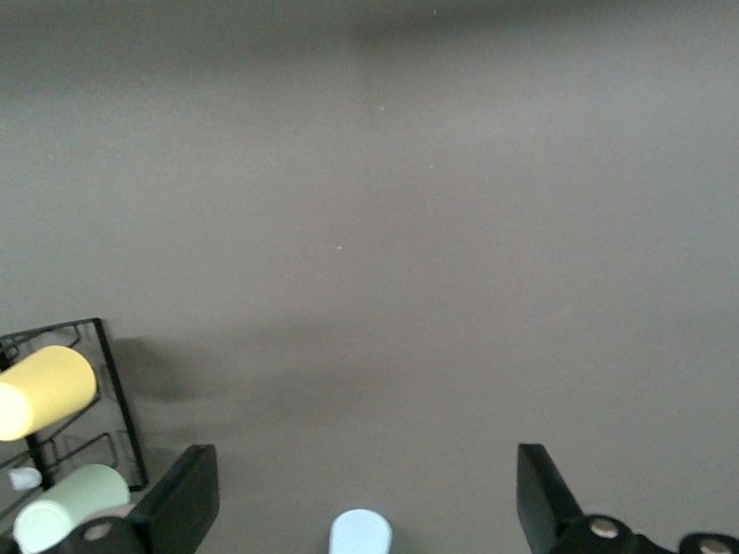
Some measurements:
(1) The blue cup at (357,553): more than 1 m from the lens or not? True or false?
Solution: False.
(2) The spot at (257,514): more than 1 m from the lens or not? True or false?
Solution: False.
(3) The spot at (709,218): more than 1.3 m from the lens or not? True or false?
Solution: False.
